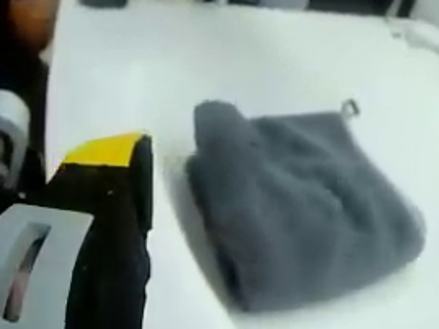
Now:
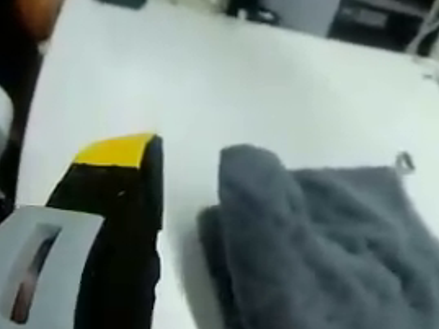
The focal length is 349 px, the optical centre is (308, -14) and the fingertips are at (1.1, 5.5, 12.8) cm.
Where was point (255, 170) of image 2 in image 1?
[220, 120]
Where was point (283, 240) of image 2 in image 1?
[241, 167]
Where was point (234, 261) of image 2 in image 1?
[210, 189]
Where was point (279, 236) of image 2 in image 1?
[239, 166]
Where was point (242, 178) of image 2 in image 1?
[210, 126]
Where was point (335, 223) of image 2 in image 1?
[287, 157]
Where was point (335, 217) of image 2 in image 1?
[287, 152]
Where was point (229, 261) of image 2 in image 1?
[205, 188]
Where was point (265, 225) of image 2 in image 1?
[228, 158]
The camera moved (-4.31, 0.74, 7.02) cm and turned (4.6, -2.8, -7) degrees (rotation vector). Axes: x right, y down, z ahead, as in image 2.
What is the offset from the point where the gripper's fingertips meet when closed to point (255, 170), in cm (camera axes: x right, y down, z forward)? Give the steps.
In image 1: (220, 120)
Lens distortion: too large to triangulate
Depth by eye ≈ 20.3 cm
Right of the camera ≈ -3.5 cm
Down from the camera ≈ 12.1 cm
From the fingertips = (right, down, depth) - fingertips = (-3.5, 12.1, 20.3) - (1.1, 5.5, 12.8) = (-4.6, 6.6, 7.5) cm
Between the fingers? no
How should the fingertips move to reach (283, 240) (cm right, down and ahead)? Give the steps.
In image 1: (241, 167)
Lens distortion: too large to triangulate
Depth by eye ≈ 16.0 cm
Right of the camera ≈ -1.5 cm
Down from the camera ≈ 14.6 cm
From the fingertips = (right, down, depth) - fingertips = (-1.5, 14.6, 16.0) - (1.1, 5.5, 12.8) = (-2.6, 9.1, 3.2) cm
Between the fingers? no
